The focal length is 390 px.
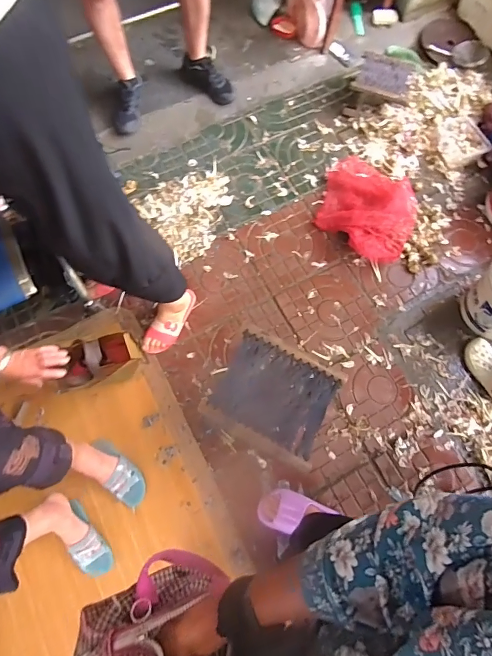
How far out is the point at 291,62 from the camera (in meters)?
1.51

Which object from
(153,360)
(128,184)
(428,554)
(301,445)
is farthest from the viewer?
(128,184)

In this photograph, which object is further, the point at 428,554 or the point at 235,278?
the point at 235,278

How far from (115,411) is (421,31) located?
1.85m

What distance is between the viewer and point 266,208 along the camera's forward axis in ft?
4.68

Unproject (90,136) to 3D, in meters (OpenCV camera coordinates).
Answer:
(-0.273, -0.337, 0.682)

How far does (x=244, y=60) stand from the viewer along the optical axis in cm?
154.9

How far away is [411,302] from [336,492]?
25.82 inches

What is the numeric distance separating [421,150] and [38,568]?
5.848 feet

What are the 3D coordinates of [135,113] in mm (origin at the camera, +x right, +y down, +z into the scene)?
(-410, -802, 1433)

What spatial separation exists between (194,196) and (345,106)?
2.311 feet

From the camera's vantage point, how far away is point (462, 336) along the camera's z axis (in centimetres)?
128.8

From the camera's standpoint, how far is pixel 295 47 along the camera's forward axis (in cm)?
154.6

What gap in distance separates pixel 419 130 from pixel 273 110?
0.57m

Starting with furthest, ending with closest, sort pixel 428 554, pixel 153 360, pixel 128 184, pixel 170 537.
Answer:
pixel 128 184
pixel 153 360
pixel 170 537
pixel 428 554

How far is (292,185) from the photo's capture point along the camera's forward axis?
1444 mm

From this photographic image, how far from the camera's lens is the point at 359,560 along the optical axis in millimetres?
336

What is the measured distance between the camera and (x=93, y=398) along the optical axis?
124.4 cm

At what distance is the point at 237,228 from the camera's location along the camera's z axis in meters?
1.40

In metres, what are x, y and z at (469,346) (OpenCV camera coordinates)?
(0.735, 0.060, 1.270)

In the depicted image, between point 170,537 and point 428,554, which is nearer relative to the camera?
point 428,554

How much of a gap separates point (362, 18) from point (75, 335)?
1645 millimetres

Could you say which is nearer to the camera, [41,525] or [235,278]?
[41,525]
